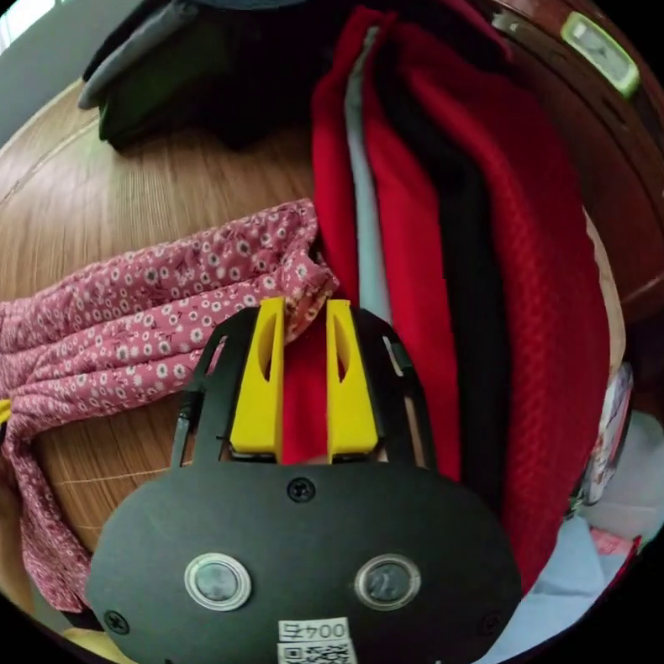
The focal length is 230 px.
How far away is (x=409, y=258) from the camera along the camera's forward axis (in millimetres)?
184

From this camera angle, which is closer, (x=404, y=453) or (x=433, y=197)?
(x=404, y=453)

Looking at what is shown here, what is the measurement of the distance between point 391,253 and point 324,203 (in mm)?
82

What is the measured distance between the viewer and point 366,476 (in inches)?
2.00

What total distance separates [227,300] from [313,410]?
0.117 metres

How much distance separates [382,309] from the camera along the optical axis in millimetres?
190

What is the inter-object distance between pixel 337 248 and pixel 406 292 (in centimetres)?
7.2

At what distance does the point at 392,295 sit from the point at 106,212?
401 millimetres

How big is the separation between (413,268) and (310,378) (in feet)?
0.411

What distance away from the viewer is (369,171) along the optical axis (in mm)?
217

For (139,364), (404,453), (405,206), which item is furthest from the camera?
(405,206)

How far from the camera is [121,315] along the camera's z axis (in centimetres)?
16.4

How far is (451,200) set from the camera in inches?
6.73

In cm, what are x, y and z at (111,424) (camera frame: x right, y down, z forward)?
(-24.4, 11.2, 17.9)

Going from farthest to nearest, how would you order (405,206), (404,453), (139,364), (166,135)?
(166,135)
(405,206)
(139,364)
(404,453)

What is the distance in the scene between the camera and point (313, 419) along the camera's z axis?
7.43 inches

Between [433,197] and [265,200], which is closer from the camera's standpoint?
[433,197]

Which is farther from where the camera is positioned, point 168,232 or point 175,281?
point 168,232

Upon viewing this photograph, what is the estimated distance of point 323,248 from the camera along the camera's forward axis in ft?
0.659

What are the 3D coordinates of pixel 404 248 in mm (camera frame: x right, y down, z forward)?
(62, -69, 186)

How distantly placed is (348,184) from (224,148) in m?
0.216

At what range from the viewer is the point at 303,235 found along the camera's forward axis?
0.195 m

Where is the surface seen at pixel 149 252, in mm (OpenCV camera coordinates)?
(-169, -72, 168)
